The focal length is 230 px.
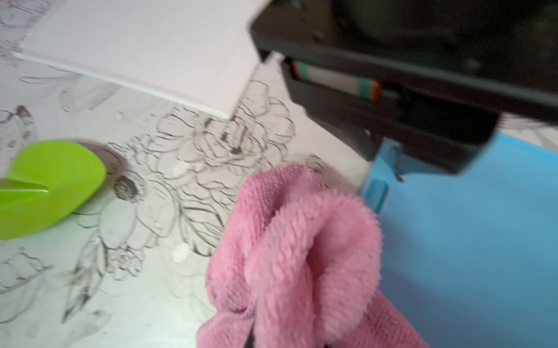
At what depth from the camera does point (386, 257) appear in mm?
130

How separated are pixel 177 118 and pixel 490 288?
0.233 m

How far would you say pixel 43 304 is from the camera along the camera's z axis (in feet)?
0.481

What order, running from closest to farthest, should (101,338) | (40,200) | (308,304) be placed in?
(308,304), (101,338), (40,200)

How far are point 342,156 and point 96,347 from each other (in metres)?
0.187

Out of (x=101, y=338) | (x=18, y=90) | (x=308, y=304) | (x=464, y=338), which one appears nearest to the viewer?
(x=308, y=304)

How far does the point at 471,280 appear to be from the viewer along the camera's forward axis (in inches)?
4.74

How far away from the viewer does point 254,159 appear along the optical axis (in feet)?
0.545

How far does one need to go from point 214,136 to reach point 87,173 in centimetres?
9.2

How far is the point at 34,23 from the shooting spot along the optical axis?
263 mm

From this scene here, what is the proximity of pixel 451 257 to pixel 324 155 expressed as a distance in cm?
9.4

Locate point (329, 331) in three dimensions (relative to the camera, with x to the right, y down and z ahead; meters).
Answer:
(0.016, 0.047, 0.070)

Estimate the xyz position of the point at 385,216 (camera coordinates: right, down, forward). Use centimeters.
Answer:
(6.7, 2.5, 13.8)

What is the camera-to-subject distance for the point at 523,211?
0.129 m

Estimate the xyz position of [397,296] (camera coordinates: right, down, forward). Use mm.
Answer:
(66, 63, 122)

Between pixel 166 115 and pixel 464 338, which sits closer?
pixel 464 338

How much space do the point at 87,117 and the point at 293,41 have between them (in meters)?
0.213

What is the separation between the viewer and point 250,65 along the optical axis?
0.200 meters

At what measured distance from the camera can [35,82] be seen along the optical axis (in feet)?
0.742

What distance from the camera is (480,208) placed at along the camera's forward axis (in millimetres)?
133

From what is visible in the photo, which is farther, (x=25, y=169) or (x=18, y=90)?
(x=18, y=90)

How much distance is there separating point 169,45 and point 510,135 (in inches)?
11.34

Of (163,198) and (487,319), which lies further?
(163,198)
